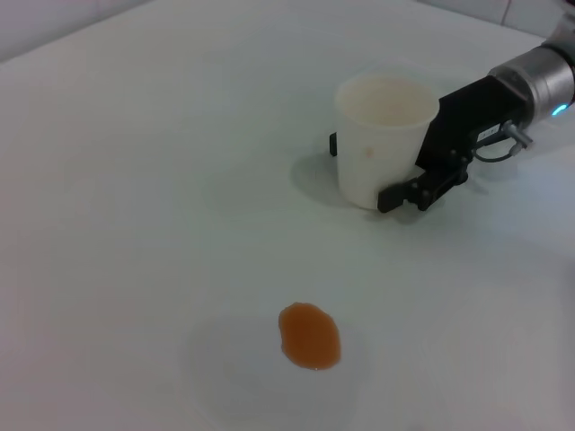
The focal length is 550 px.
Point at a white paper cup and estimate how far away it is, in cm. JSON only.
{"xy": [382, 135], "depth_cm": 36.7}
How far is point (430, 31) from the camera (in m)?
0.75
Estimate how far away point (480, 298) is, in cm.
36.7
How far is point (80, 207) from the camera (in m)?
0.38
